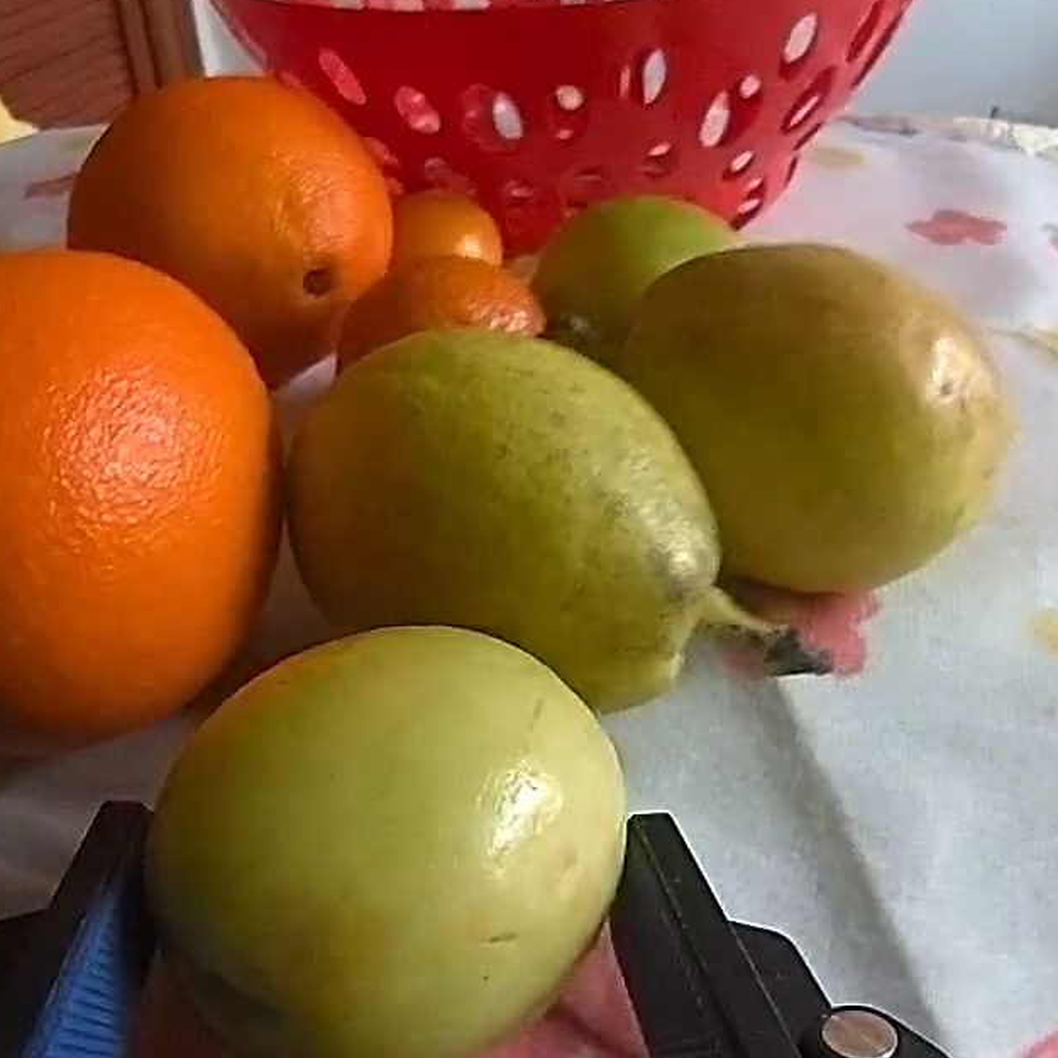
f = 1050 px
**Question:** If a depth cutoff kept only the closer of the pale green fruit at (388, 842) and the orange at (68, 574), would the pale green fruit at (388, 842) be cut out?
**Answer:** No.

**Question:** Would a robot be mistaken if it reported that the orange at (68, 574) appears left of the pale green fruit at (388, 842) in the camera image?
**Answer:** No.

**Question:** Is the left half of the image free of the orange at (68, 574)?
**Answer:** No.

